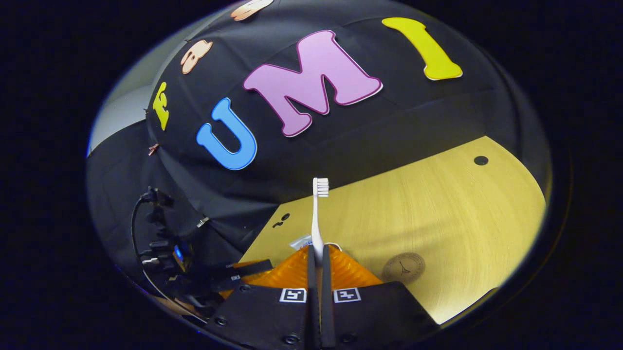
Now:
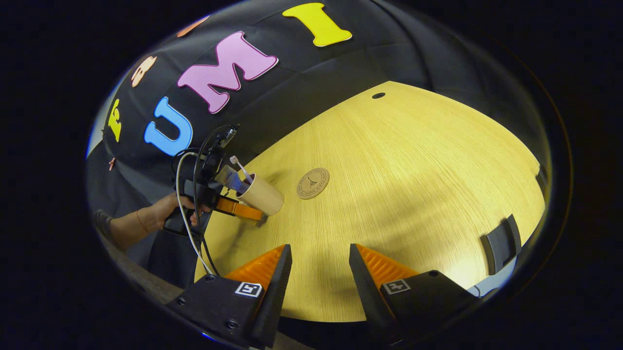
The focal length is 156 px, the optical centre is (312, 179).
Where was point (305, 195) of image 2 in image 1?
hidden
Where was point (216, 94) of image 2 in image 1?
[295, 113]
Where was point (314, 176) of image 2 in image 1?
[407, 262]
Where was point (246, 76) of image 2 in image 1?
[339, 98]
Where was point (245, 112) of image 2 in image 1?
[327, 143]
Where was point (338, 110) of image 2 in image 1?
[435, 166]
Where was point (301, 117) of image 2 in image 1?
[390, 163]
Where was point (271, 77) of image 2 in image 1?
[369, 107]
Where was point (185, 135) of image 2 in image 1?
[246, 151]
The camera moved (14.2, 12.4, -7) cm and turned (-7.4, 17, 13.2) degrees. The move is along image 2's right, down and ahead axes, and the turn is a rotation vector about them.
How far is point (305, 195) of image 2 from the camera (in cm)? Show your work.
In image 1: hidden, so can't triangulate
Depth: about 33.6 cm
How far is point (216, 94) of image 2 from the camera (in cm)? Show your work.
In image 1: (295, 113)
Lens distortion: too large to triangulate
Depth: about 44.9 cm
